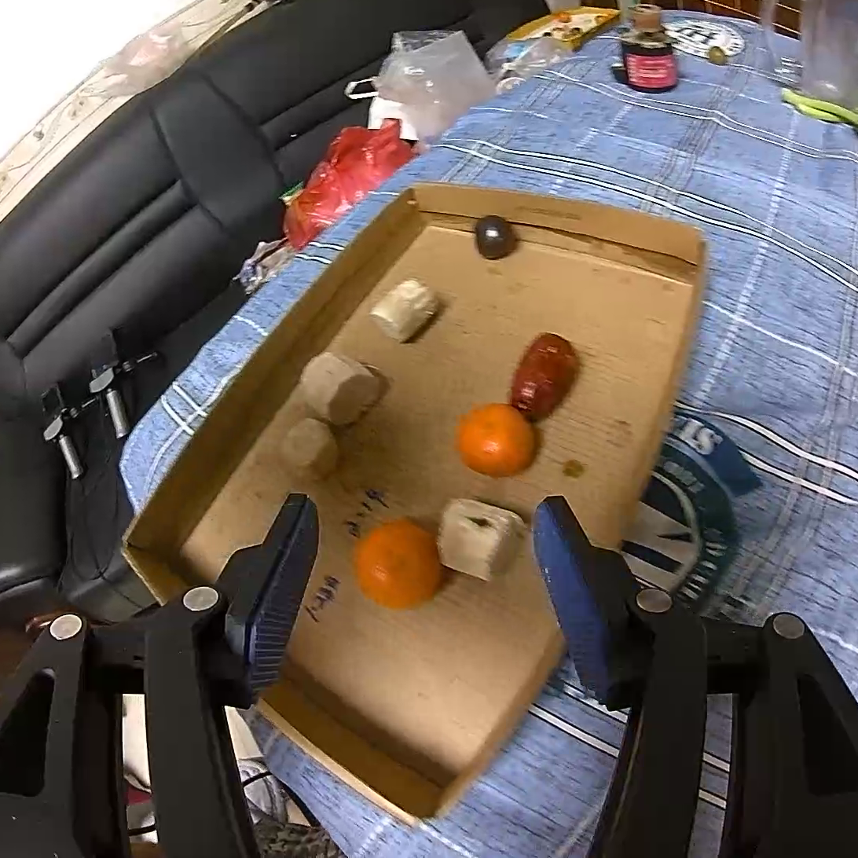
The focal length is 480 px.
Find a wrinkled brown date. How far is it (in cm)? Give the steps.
Position in the image: (546, 373)
Edge pixels: (519, 363), (568, 391)
Apparent span = √((568 - 519)² + (391 - 363)²) = 56 px
Physical span ≈ 2.7 cm
Depth = focal length · physical span / apparent span = 480 · 2.7 / 56 = 23.1 cm
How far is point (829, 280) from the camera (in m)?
0.218
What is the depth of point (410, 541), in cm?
18.4
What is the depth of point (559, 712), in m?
0.158
